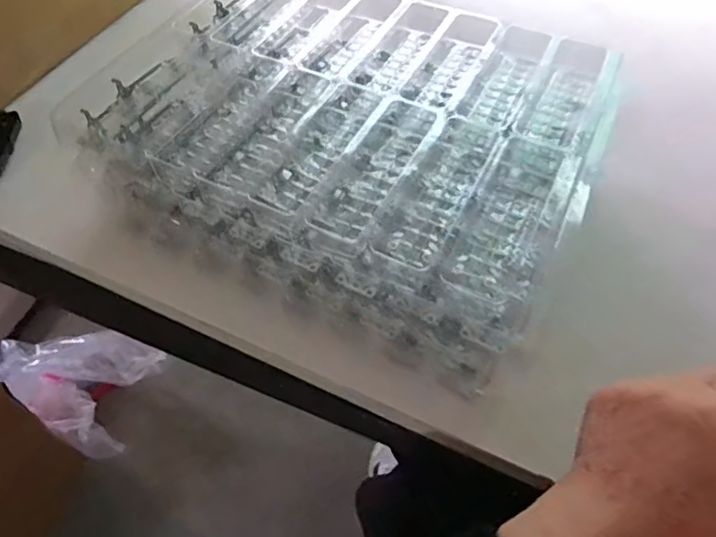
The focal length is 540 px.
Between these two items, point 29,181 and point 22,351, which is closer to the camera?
point 29,181

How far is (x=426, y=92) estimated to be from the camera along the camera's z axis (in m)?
0.53

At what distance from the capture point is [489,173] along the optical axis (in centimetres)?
48.9

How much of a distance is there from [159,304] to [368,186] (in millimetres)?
230

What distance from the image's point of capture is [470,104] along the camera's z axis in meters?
0.52

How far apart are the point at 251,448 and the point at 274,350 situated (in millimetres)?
824

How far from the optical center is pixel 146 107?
49.9 centimetres

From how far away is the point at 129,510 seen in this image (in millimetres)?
1056

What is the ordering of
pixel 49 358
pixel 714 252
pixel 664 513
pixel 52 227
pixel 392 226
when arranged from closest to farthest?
1. pixel 664 513
2. pixel 392 226
3. pixel 52 227
4. pixel 714 252
5. pixel 49 358

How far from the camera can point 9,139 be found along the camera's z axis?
584mm

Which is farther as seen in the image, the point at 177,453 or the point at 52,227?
the point at 177,453

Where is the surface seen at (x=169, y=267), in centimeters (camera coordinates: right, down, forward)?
(-18.5, -0.1, 50.9)

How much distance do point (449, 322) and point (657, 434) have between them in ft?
0.49

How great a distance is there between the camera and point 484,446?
45.2cm

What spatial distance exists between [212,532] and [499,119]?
101.7cm

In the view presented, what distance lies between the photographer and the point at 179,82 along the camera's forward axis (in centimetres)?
52.5

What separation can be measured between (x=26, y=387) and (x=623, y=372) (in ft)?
3.62

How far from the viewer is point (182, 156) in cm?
47.1

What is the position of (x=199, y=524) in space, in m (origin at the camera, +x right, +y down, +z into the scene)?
(-0.331, 0.529, 1.120)

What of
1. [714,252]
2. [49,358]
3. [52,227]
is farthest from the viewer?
[49,358]

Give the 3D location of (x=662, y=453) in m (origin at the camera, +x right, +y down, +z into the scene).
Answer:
(0.151, 0.093, 0.310)

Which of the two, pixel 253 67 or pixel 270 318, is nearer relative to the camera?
pixel 270 318

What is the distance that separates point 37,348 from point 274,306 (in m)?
0.94
